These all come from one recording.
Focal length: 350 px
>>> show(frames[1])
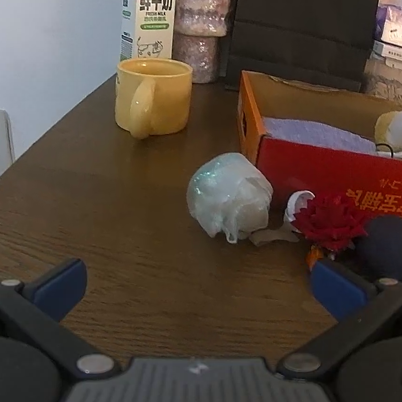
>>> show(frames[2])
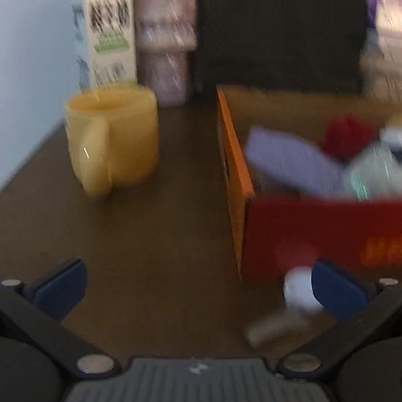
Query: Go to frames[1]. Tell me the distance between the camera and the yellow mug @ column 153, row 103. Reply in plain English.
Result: Estimated at 15.9 inches.
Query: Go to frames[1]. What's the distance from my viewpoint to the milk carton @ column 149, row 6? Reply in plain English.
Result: I'd estimate 20.8 inches.
